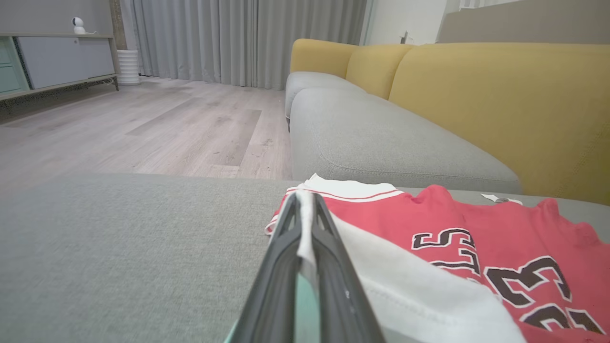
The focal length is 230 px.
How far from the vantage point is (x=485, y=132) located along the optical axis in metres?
0.761

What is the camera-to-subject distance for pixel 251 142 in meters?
1.462

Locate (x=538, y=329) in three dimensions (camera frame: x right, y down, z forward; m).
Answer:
(0.161, 0.102, 0.150)

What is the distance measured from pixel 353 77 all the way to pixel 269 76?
4.949 feet

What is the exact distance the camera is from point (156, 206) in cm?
26.0

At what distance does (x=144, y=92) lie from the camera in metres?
2.295

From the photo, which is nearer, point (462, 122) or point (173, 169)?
point (462, 122)

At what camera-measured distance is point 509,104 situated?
68.3cm

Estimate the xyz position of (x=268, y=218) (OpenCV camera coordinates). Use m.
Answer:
(-0.040, 0.040, 0.257)

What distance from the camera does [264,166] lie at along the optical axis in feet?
3.972

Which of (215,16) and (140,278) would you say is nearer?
(140,278)

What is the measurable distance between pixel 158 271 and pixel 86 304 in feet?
0.155

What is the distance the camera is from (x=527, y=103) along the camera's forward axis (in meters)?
0.630

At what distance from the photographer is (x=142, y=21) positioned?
2.838m

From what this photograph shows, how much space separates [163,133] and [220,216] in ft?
4.748

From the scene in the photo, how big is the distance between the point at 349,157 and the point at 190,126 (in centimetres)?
141.7

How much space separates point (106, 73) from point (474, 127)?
112.64 inches

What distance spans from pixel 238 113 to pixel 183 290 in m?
2.023

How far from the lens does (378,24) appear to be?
2537 millimetres

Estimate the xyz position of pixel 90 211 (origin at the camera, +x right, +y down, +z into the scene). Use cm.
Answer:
(-23.1, 3.2, 24.2)

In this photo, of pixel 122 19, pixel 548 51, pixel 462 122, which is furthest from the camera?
pixel 122 19

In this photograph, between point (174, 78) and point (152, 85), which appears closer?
point (152, 85)

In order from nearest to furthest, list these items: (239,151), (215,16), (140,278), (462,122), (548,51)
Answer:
1. (140,278)
2. (548,51)
3. (462,122)
4. (239,151)
5. (215,16)
